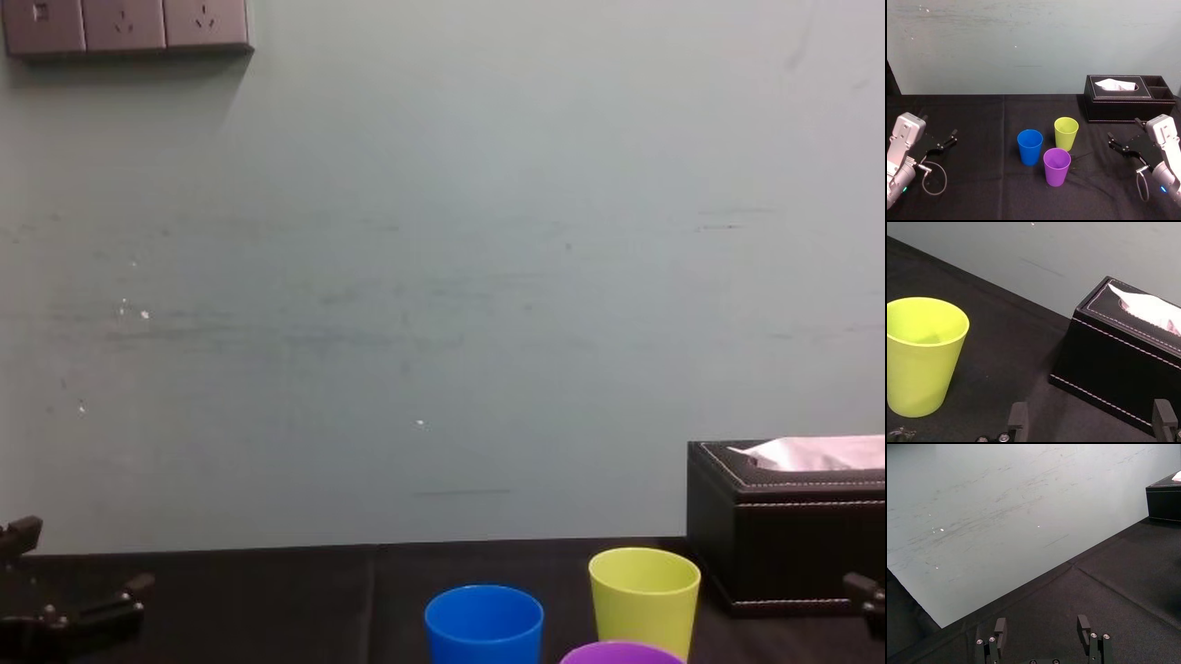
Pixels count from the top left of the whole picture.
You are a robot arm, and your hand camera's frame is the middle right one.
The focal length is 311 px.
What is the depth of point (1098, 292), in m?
0.340
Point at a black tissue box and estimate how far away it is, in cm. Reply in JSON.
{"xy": [1169, 377], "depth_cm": 28.5}
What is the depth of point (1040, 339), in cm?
40.1
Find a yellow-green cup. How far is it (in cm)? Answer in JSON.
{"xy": [923, 352], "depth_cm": 20.7}
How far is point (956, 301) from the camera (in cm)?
41.4
